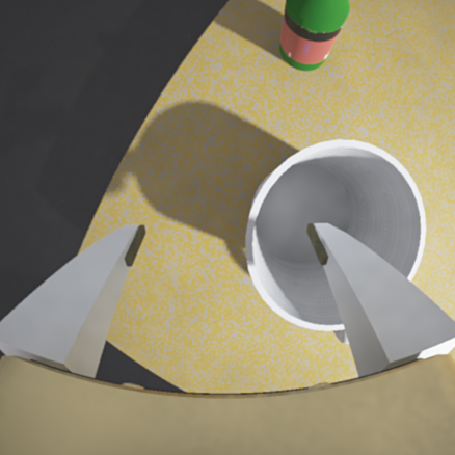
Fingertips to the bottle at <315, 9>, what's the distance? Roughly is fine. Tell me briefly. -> Looks like 14cm.
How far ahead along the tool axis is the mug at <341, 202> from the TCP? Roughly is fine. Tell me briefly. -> It's 9cm.
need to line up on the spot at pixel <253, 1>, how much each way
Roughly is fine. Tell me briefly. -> You'd go 3cm right and 14cm up.
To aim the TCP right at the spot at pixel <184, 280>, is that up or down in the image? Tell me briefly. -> The answer is down.
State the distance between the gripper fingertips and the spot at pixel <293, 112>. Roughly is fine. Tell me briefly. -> It's 14cm.
